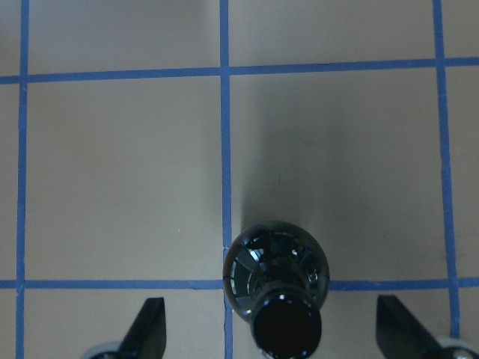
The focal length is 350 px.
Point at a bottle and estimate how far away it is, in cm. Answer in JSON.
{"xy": [275, 269], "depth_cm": 18.2}
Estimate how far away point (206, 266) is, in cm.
38.4
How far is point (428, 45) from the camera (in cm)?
38.4
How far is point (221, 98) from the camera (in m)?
0.39
